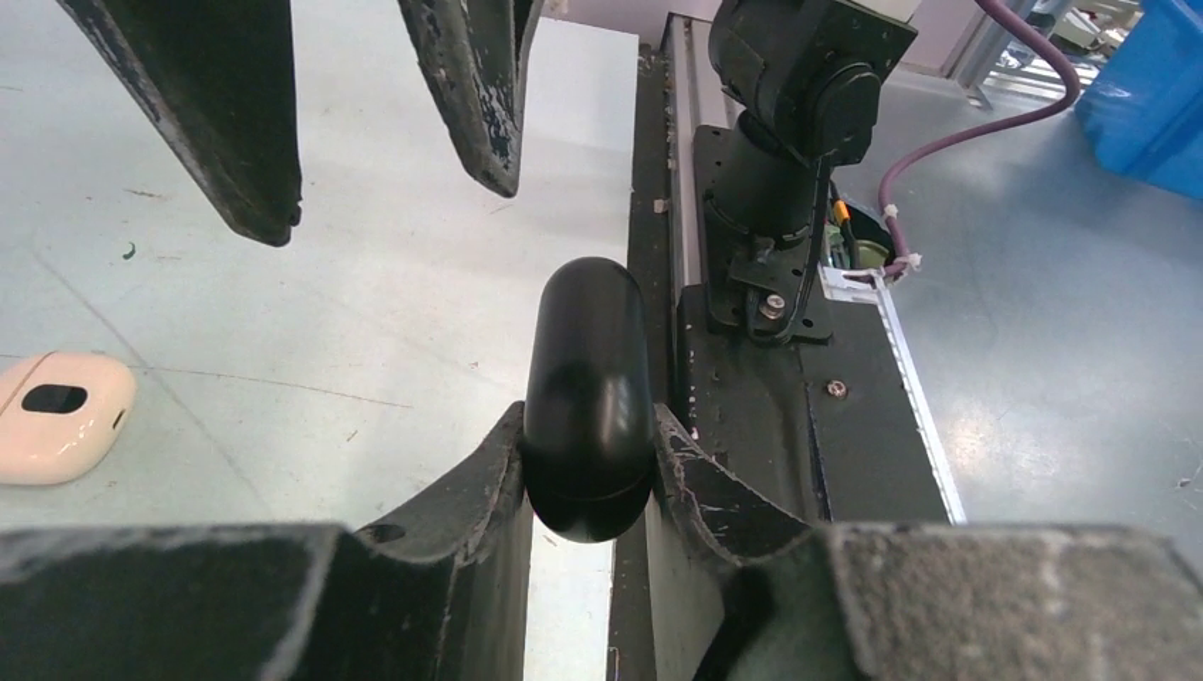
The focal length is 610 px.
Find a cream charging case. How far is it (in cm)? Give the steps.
Location: (68, 390)
Opposite edges: (68, 353), (68, 480)
Size in the image = 480 − 353 = 127 px
Actual size ≈ 4.9 cm
Distance from the camera = focal length × actual size / size in the image = 610 × 4.9 / 127 = 23.5 cm
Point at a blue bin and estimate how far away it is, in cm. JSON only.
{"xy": [1138, 109], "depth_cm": 50.6}
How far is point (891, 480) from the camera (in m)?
0.28
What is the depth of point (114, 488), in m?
0.23
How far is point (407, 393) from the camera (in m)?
0.28
